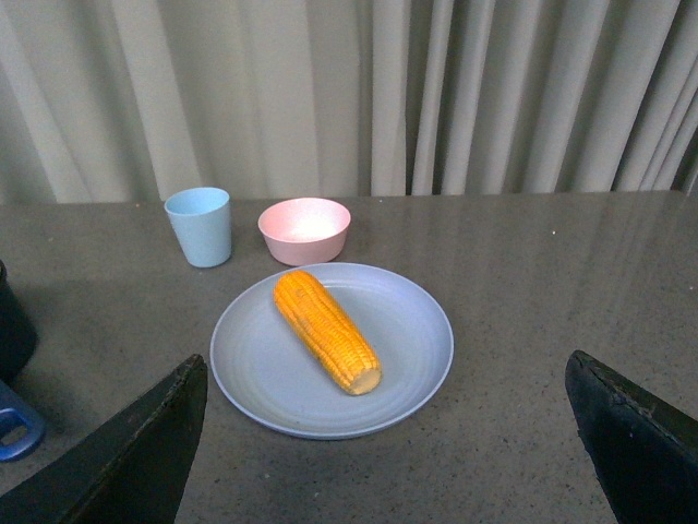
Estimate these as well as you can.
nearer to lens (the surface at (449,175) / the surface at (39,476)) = surface at (39,476)
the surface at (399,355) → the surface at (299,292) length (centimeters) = 11.4
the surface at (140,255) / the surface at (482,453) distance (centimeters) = 47.9
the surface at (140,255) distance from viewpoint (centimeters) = 57.6
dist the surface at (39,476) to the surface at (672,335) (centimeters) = 53.7
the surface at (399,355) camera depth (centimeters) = 41.2
